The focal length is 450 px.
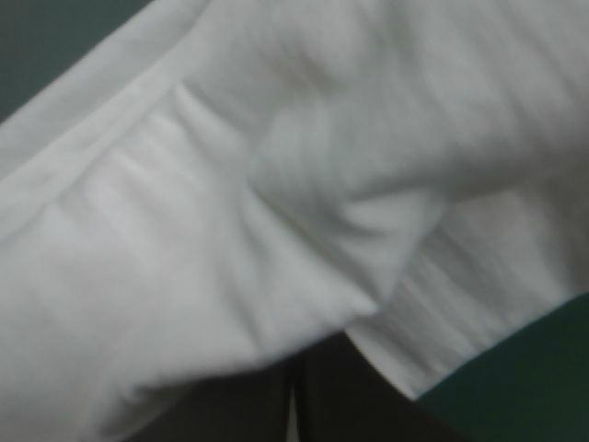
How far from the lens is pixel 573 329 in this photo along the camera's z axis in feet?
0.467

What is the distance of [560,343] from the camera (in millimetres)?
141

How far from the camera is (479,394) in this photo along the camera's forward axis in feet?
0.430

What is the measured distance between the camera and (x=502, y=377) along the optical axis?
13.4 cm

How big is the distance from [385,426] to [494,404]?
0.091m

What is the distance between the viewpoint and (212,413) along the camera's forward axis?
65 mm

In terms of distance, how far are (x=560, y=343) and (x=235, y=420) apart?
0.121 m

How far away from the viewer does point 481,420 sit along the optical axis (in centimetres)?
13.2

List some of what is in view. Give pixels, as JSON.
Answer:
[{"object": "T-shirt", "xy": [276, 183]}]

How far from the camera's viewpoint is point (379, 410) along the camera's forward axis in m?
0.066

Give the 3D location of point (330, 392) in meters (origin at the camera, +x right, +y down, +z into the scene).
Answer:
(0.006, 0.030, 0.071)

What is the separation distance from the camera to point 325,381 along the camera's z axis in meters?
0.074

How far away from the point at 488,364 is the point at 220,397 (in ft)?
0.305

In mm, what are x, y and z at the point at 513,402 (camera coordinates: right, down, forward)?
(66, 61, 136)
